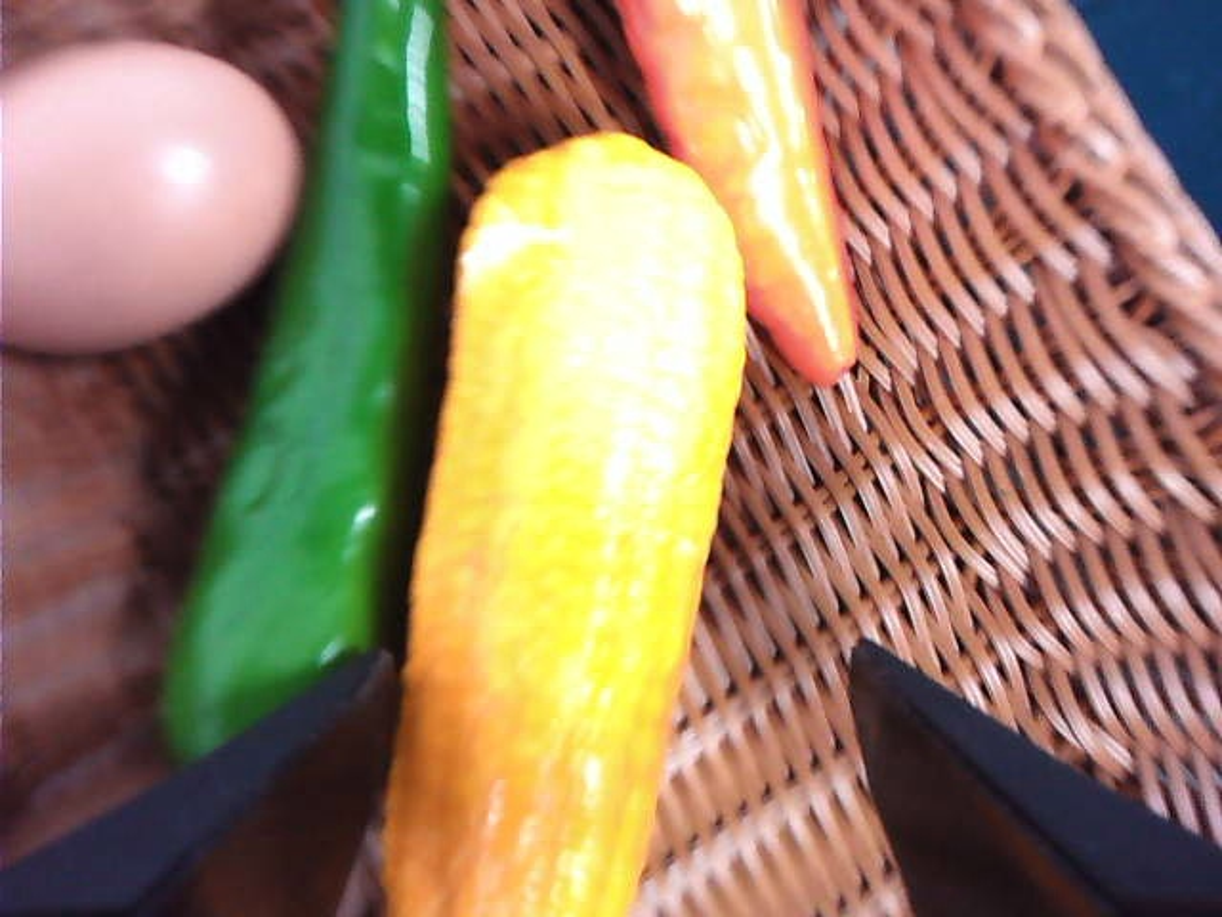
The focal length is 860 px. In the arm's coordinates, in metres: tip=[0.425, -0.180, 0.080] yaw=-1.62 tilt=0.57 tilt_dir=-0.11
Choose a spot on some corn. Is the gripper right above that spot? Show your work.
Corn: at (575, 516)
Where the gripper would land: (632, 668)
Error right in the image ≈ -0.008 m
Error up in the image ≈ 0.021 m
Image right, in the arm's axes = (cos(yaw), sin(yaw)) = (cos(-1.62), sin(-1.62)) = (-0.049, -0.999)
Image up, in the arm's axes = (-sin(yaw), cos(yaw)) = (0.999, -0.049)
Move = error right × image right + error up × image up = -0.008 × (-0.049, -0.999) + 0.021 × (0.999, -0.049) = (0.021, 0.007) m
Target = tip + move = (0.425, -0.180) + (0.021, 0.007) = (0.446, -0.173) m
Length of the move = √(0.021² + 0.007²) = 0.022 m
Lined up (within 0.02 m)? 0.022 ≥ 0.02, so no
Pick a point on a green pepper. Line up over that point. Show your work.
Green pepper: at (325, 421)
Where the gripper would land: (632, 668)
Error right in the image ≈ -0.046 m
Error up in the image ≈ 0.037 m
Image right, in the arm's axes = (cos(yaw), sin(yaw)) = (cos(-1.62), sin(-1.62)) = (-0.049, -0.999)
Image up, in the arm's axes = (-sin(yaw), cos(yaw)) = (0.999, -0.049)
Move = error right × image right + error up × image up = -0.046 × (-0.049, -0.999) + 0.037 × (0.999, -0.049) = (0.039, 0.044) m
Target = tip + move = (0.425, -0.180) + (0.039, 0.044) = (0.464, -0.136) m
Length of the move = √(0.039² + 0.044²) = 0.059 m
Lined up before the move (within 0.02 m)? 0.059 ≥ 0.02, so no
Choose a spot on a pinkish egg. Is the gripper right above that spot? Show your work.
Pinkish egg: at (136, 191)
Where the gripper would land: (632, 668)
Error right in the image ≈ -0.077 m
Error up in the image ≈ 0.073 m
Image right, in the arm's axes = (cos(yaw), sin(yaw)) = (cos(-1.62), sin(-1.62)) = (-0.049, -0.999)
Image up, in the arm's axes = (-sin(yaw), cos(yaw)) = (0.999, -0.049)
Move = error right × image right + error up × image up = -0.077 × (-0.049, -0.999) + 0.073 × (0.999, -0.049) = (0.077, 0.073) m
Target = tip + move = (0.425, -0.180) + (0.077, 0.073) = (0.502, -0.107) m
Length of the move = √(0.077² + 0.073²) = 0.106 m
Lined up (within 0.02 m)? 0.106 ≥ 0.02, so no
